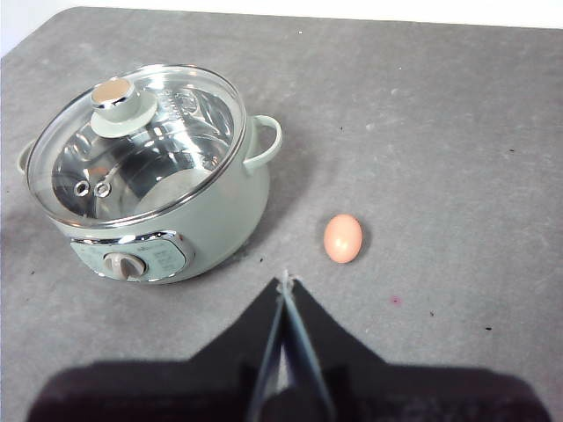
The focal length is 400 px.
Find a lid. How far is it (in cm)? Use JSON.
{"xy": [149, 136], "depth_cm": 51.3}
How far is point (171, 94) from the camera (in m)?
0.472
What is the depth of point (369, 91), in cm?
61.1
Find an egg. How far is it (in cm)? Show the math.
Location: (343, 232)
Opposite edges: (343, 214), (343, 263)
Size in the image = 263 − 214 = 49 px
Actual size ≈ 5.4 cm
Depth = focal length × actual size / size in the image = 400 × 5.4 / 49 = 44.1 cm
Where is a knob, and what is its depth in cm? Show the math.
Location: (126, 265)
Opposite edges: (105, 265), (145, 265)
Size in the image = 145 − 105 = 40 px
Actual size ≈ 4.1 cm
Depth = focal length × actual size / size in the image = 400 × 4.1 / 40 = 41.0 cm
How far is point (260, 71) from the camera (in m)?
0.686
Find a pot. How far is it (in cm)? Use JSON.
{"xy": [147, 171], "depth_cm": 53.9}
